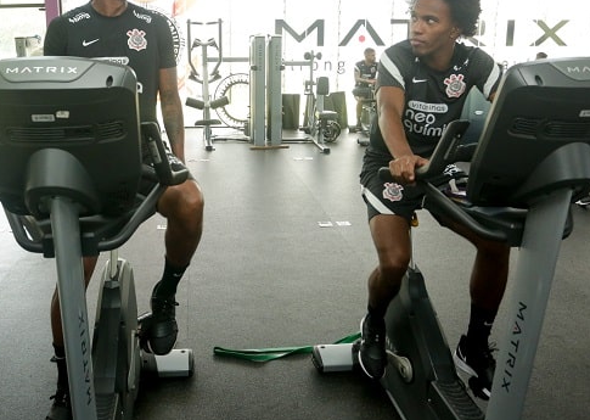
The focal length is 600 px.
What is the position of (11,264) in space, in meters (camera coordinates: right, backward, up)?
(-1.73, -3.61, -0.33)

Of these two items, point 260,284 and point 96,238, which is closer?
point 96,238

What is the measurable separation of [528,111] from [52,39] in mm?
1617

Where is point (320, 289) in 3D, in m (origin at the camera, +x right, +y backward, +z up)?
(0.14, -3.29, -0.43)

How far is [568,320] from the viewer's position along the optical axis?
9.67 ft

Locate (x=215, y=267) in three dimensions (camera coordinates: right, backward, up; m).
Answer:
(-0.48, -3.59, -0.34)

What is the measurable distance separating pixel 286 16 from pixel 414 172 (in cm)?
929

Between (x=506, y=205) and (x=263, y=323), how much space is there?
5.40 ft

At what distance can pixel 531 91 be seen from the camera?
1243 mm

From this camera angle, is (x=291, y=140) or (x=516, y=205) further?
(x=291, y=140)

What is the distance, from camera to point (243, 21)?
1023cm

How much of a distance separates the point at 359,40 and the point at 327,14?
29.8 inches

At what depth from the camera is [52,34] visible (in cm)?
206

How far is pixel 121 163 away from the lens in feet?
4.10

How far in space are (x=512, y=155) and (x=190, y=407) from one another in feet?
4.88

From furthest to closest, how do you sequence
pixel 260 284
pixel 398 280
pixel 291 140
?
pixel 291 140, pixel 260 284, pixel 398 280

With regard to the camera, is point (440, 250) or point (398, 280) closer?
point (398, 280)

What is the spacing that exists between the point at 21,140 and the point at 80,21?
1.10m

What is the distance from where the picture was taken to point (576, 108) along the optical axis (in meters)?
1.27

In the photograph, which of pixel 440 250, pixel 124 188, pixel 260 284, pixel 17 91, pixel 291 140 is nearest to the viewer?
pixel 17 91

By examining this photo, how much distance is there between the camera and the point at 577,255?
12.7 feet

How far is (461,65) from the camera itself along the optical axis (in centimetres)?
210

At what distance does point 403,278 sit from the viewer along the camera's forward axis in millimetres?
2146
